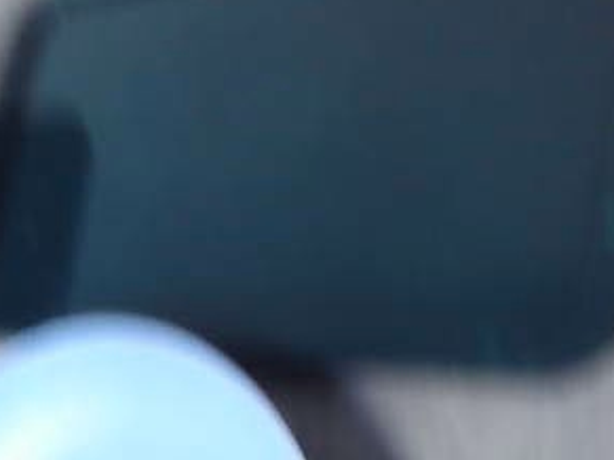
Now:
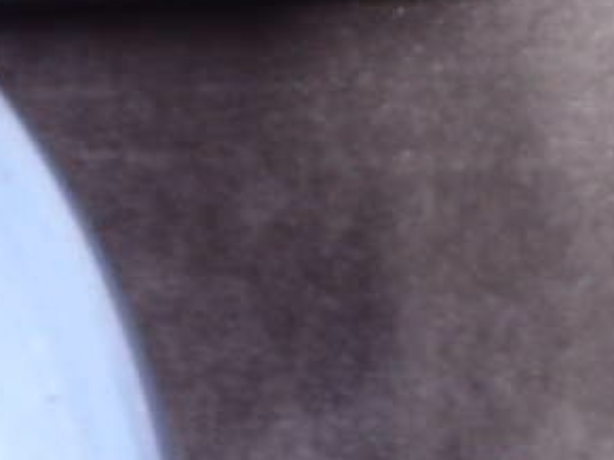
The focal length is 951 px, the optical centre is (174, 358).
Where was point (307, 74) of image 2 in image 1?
[419, 438]
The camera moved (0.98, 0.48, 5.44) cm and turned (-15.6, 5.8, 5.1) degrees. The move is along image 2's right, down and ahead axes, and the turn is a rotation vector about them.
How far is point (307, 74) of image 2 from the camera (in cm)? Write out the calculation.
Same point in image 1: (419, 438)
Lens distortion: small
With the camera's turn undone = (419, 438) rotated by (15.6, -5.8, -5.1) degrees = (316, 160)
Shift in y = 160 - 74 = 86 px
Pixels from centre = 160 - 358 = -198 px
Depth = (focal length * move down - pixels from centre * move ahead) / shift = (951 * 0.48 - (-198) * 5.44) / 86 = (456.48 - (-1077.12)) / 86 = 1533.6 / 86 = 17.8 cm
